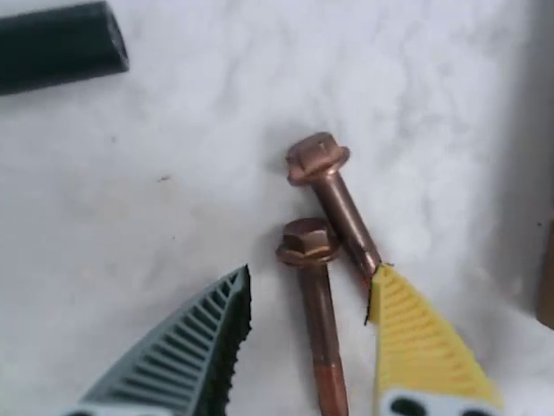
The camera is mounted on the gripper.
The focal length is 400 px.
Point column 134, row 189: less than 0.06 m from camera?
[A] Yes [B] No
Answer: [B]
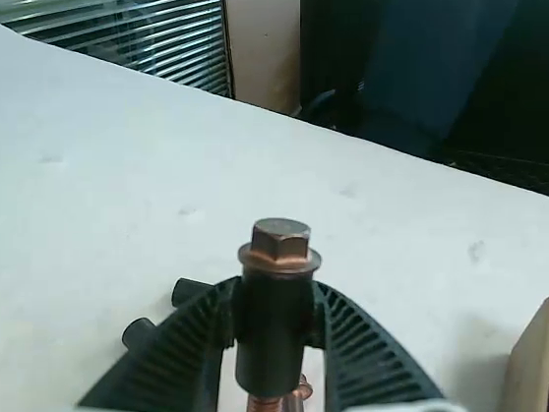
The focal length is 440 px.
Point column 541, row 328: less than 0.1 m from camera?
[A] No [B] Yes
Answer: [A]
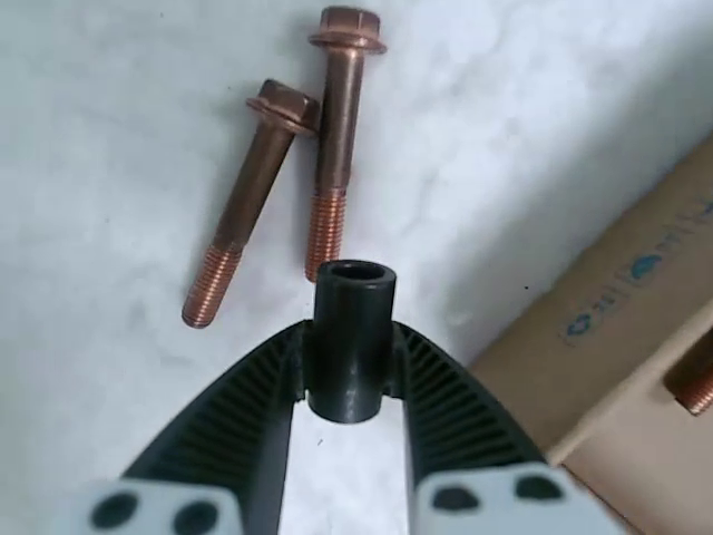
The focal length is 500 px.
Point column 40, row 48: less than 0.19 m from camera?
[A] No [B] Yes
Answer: [B]
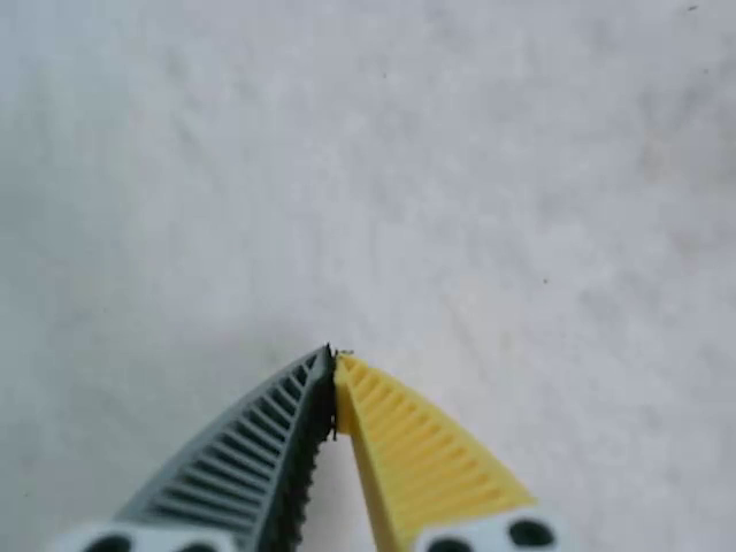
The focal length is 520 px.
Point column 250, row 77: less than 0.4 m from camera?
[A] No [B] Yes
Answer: [B]
